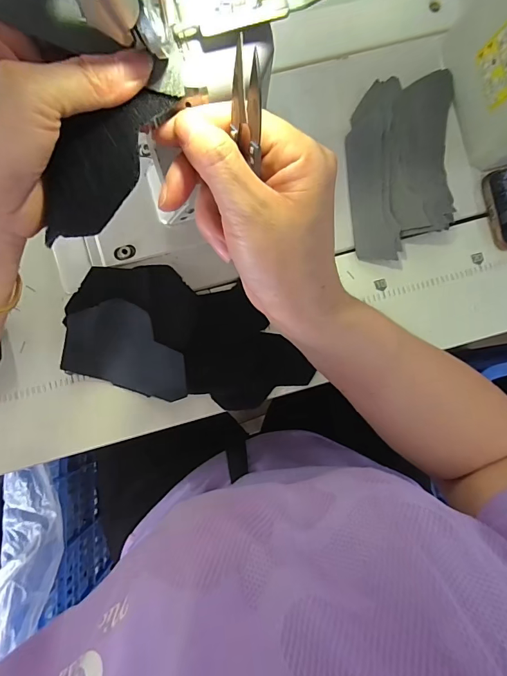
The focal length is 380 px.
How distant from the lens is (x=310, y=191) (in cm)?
17.9

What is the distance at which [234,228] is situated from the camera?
0.181 metres

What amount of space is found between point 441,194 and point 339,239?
99 mm

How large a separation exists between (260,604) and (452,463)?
17.5 centimetres

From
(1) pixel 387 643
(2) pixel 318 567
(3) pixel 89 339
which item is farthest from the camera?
(3) pixel 89 339

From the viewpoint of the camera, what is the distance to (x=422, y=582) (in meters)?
0.170

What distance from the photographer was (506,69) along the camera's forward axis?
11.99 inches

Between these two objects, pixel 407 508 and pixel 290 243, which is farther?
pixel 407 508

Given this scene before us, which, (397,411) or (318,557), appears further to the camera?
(397,411)

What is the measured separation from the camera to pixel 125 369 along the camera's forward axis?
34.3cm

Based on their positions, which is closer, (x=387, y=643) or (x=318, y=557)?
(x=387, y=643)

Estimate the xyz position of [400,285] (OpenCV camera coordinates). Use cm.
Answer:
(14.2, -5.0, 36.8)

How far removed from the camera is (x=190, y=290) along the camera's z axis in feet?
1.148

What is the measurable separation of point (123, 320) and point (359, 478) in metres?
0.235

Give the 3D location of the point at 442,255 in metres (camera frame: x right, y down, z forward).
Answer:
(0.184, -0.080, 0.371)

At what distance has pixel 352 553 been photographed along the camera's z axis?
0.187 m

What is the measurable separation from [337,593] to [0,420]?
313mm

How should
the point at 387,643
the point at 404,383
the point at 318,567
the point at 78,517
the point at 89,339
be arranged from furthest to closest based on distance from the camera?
the point at 78,517
the point at 89,339
the point at 404,383
the point at 318,567
the point at 387,643

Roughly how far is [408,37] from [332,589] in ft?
1.507

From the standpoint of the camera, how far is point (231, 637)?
0.163 m

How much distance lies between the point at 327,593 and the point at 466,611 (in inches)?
2.25

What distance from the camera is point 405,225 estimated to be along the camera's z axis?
354mm

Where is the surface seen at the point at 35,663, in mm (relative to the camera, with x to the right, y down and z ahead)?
(-109, 162, 191)
